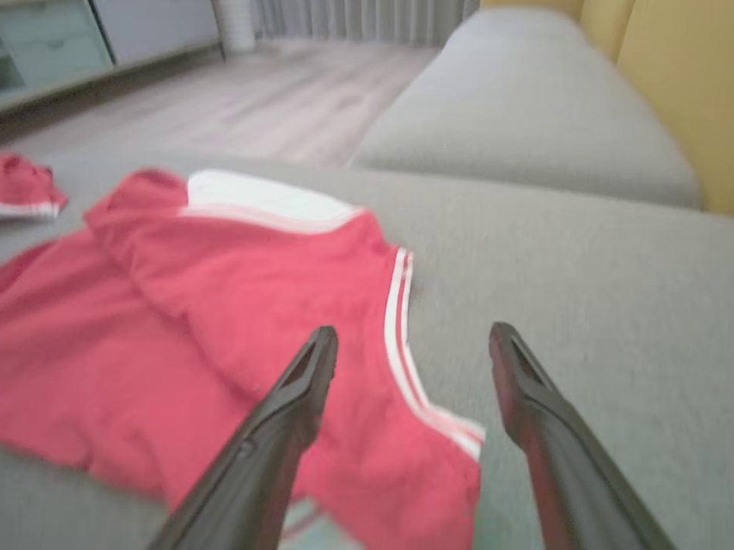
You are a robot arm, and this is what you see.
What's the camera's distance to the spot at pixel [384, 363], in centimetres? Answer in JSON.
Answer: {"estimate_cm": 22.0}
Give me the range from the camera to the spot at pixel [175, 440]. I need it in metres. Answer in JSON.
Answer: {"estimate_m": 0.197}
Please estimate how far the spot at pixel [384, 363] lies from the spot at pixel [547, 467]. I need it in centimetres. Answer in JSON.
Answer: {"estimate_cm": 15.8}
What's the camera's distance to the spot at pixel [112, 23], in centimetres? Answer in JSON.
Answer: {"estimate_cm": 202.0}
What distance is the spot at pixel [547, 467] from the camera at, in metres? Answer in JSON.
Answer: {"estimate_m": 0.065}
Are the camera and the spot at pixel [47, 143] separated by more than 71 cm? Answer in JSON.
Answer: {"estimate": true}
